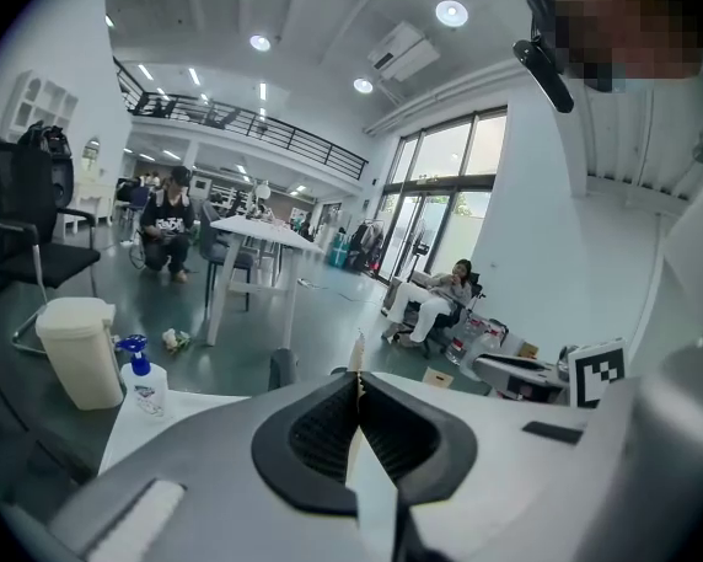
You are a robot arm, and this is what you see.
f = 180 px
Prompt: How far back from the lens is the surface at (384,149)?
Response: About 478.7 centimeters from the camera.

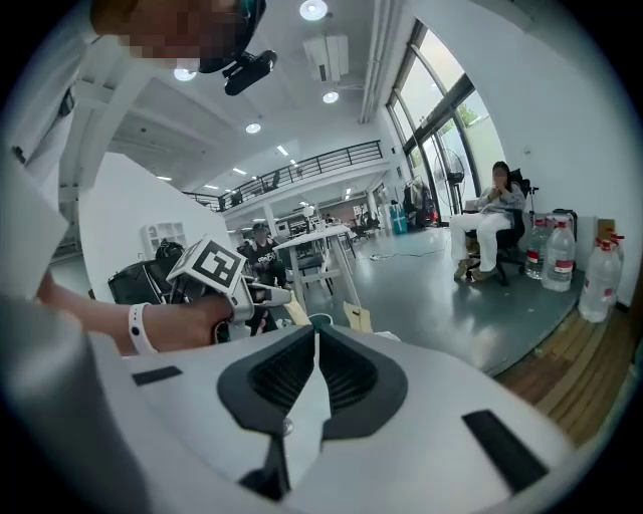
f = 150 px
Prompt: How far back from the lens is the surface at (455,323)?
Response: About 76.2 centimeters from the camera.

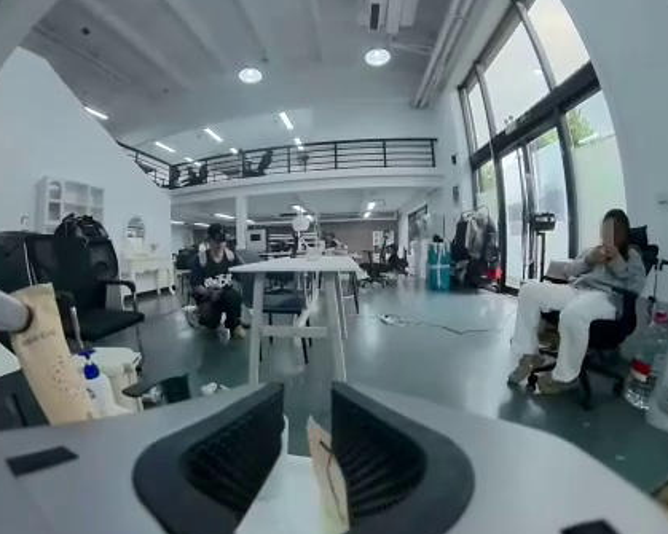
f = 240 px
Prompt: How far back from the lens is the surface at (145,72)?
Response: About 390.3 centimeters from the camera.

